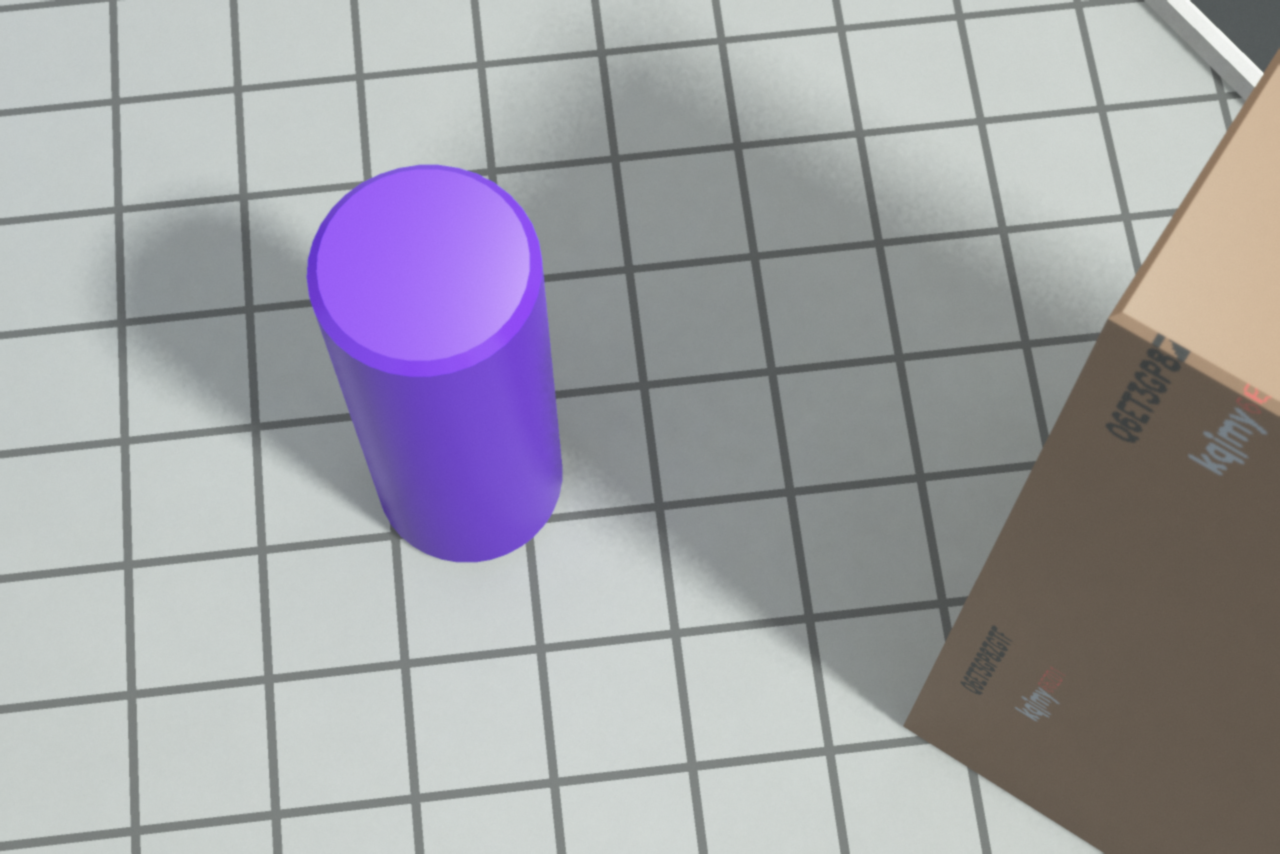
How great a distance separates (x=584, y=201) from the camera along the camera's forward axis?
1.149 ft

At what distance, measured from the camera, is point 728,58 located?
36.0 centimetres

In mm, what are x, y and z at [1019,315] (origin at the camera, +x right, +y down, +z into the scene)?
(62, -18, 342)

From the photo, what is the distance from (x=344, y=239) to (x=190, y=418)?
86 millimetres

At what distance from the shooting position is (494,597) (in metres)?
0.33

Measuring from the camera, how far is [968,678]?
0.28 metres

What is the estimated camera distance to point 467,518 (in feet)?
1.00

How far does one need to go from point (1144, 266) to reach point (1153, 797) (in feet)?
0.38

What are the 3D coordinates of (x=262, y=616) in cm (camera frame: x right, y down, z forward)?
(-5.9, 2.9, 32.3)

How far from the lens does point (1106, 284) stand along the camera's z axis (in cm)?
34.4

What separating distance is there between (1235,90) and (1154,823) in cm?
13.7

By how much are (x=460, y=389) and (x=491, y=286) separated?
0.045 ft

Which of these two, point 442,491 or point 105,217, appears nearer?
point 442,491

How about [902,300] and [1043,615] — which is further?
[902,300]

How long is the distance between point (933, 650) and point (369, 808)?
8.9 centimetres

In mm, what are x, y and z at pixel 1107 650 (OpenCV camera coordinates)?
(54, 26, 241)

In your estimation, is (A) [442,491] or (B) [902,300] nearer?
(A) [442,491]

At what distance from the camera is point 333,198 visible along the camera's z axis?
1.149ft

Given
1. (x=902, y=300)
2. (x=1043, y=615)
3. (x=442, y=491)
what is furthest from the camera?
(x=902, y=300)

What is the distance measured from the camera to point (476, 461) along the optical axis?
0.28m

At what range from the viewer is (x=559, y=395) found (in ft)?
1.11

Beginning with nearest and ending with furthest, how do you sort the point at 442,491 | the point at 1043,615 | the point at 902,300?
the point at 1043,615 < the point at 442,491 < the point at 902,300

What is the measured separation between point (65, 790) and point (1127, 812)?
15.6cm
